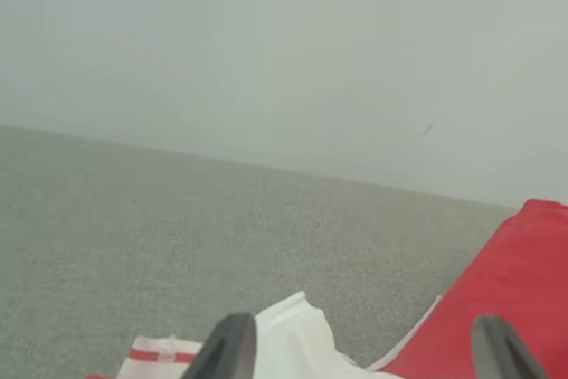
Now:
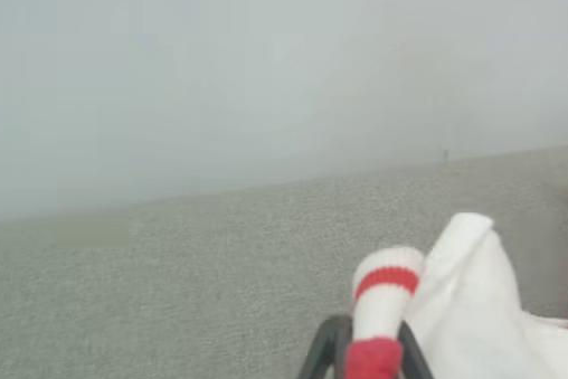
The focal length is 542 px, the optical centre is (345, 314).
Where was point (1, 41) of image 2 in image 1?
out of view
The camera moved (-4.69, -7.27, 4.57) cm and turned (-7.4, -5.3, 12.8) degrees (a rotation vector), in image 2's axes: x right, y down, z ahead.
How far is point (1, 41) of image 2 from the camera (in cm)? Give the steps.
Match in image 1: out of view, so can't triangulate
Depth ≈ 40.0 cm
